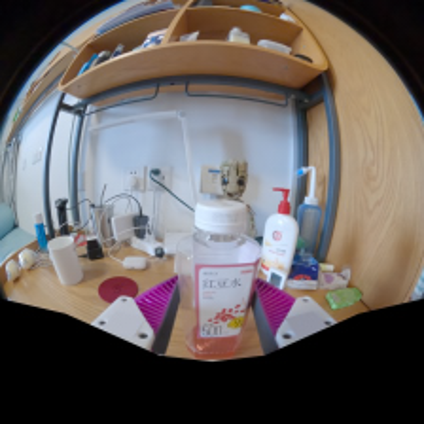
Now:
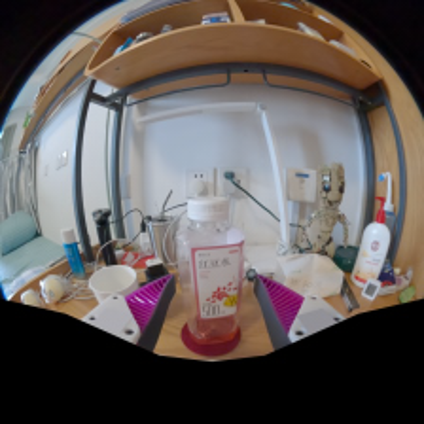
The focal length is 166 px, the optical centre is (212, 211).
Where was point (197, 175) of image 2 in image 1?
[132, 172]
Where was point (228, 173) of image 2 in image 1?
[154, 170]
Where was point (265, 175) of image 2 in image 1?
[186, 171]
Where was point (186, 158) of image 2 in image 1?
[125, 157]
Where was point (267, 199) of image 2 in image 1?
[187, 192]
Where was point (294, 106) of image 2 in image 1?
[221, 110]
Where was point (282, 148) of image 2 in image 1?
[204, 148]
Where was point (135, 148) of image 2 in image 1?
[90, 149]
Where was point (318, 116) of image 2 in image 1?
[246, 117]
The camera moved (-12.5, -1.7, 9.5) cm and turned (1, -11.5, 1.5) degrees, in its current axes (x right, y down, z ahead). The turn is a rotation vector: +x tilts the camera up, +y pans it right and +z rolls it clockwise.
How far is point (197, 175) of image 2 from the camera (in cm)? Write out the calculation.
Match in image 1: (132, 172)
Lens distortion: too large to triangulate
Estimated depth ~ 45.0 cm
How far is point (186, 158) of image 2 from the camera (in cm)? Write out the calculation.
Match in image 1: (125, 157)
Lens distortion: too large to triangulate
Estimated depth ~ 45.1 cm
